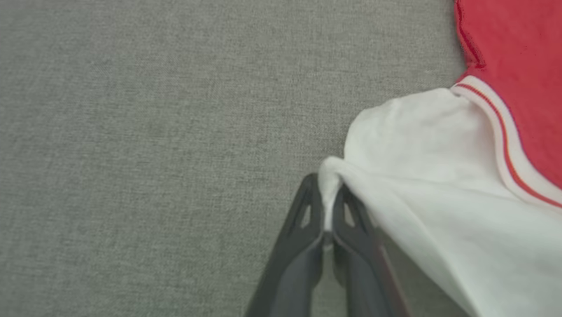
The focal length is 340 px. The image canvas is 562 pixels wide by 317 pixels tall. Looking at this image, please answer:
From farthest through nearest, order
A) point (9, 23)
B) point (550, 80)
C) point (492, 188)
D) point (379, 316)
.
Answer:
point (9, 23), point (550, 80), point (492, 188), point (379, 316)

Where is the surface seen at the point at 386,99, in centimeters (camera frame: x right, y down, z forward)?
(5.3, -2.9, 16.6)

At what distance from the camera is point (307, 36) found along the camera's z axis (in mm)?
187

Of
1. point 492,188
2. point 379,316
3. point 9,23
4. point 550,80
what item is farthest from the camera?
point 9,23

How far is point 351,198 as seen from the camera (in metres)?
0.09

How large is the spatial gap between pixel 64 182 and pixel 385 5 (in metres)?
0.19

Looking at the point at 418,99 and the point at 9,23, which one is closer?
the point at 418,99

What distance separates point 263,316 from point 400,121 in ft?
0.37

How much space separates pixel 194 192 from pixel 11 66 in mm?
128

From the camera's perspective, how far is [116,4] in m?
0.21

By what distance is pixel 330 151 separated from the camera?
0.15 m

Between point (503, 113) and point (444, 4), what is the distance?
87 mm

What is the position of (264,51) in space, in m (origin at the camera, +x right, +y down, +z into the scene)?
(-0.008, -0.057, 0.183)

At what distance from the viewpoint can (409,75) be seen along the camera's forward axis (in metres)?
0.17

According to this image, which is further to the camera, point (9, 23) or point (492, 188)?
point (9, 23)

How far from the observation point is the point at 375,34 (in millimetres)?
186

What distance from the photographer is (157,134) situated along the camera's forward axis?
0.16 m

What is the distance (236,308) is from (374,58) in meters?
0.14

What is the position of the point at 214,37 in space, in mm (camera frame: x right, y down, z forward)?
(-36, -66, 190)

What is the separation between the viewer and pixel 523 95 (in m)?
0.16

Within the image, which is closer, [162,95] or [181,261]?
[181,261]

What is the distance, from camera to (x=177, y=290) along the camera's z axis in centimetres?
13.5

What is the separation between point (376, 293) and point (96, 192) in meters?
0.13
